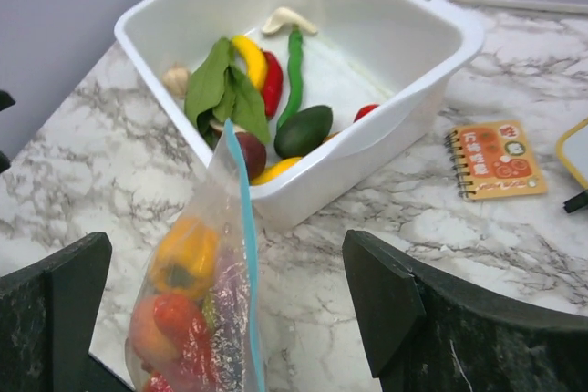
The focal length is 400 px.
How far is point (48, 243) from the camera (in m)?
0.613
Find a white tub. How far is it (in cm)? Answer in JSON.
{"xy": [397, 39], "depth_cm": 49.7}
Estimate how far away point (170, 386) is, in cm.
35.8
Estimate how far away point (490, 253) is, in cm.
42.5
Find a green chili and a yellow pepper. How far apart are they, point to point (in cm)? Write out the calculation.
Green chili: at (294, 39), depth ≈ 65.0 cm
Yellow pepper: at (181, 269), depth ≈ 39.2 cm
Difference in the image plane ≈ 35.8 cm
Depth difference = 65.0 - 39.2 = 25.8 cm
Total distance = √(difference in the image plane² + depth difference²) = √(35.8² + 25.8²) = 44.1 cm
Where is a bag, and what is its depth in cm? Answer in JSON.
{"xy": [192, 346], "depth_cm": 35.1}
